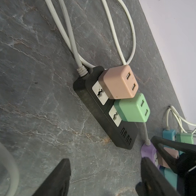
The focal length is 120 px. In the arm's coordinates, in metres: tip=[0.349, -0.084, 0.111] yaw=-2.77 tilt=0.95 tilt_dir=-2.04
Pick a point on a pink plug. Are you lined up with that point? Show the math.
Pink plug: pixel (119, 83)
Spot straight below the gripper: (48, 143)
Error right in the picture ~ 0.061 m
Error up in the picture ~ 0.074 m
Picture right, in the arm's axes = (cos(yaw), sin(yaw)) = (cos(-2.77), sin(-2.77)) = (-0.932, -0.363)
Picture up, in the arm's axes = (-sin(yaw), cos(yaw)) = (0.363, -0.932)
Move = error right * picture right + error up * picture up = 0.061 * (-0.932, -0.363) + 0.074 * (0.363, -0.932) = (-0.030, -0.091) m
New position = tip + move = (0.349, -0.084) + (-0.030, -0.091) = (0.319, -0.175) m
Distance to move = sqrt((-0.030)**2 + (-0.091)**2) = 0.096 m
Lined up (within 0.02 m)? 0.096 >= 0.02, so no
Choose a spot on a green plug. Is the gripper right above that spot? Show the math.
Green plug: pixel (133, 109)
Spot straight below the gripper: (48, 143)
Error right in the picture ~ 0.096 m
Error up in the picture ~ 0.041 m
Picture right, in the arm's axes = (cos(yaw), sin(yaw)) = (cos(-2.77), sin(-2.77)) = (-0.932, -0.363)
Picture up, in the arm's axes = (-sin(yaw), cos(yaw)) = (0.363, -0.932)
Move = error right * picture right + error up * picture up = 0.096 * (-0.932, -0.363) + 0.041 * (0.363, -0.932) = (-0.075, -0.073) m
New position = tip + move = (0.349, -0.084) + (-0.075, -0.073) = (0.274, -0.157) m
Distance to move = sqrt((-0.075)**2 + (-0.073)**2) = 0.105 m
Lined up (within 0.02 m)? 0.105 >= 0.02, so no
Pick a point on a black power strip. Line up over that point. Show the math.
Black power strip: pixel (117, 131)
Spot straight below the gripper: (48, 143)
Error right in the picture ~ 0.104 m
Error up in the picture ~ 0.006 m
Picture right, in the arm's axes = (cos(yaw), sin(yaw)) = (cos(-2.77), sin(-2.77)) = (-0.932, -0.363)
Picture up, in the arm's axes = (-sin(yaw), cos(yaw)) = (0.363, -0.932)
Move = error right * picture right + error up * picture up = 0.104 * (-0.932, -0.363) + 0.006 * (0.363, -0.932) = (-0.095, -0.043) m
New position = tip + move = (0.349, -0.084) + (-0.095, -0.043) = (0.254, -0.127) m
Distance to move = sqrt((-0.095)**2 + (-0.043)**2) = 0.104 m
Already lined up (within 0.02 m)? 0.104 >= 0.02, so no
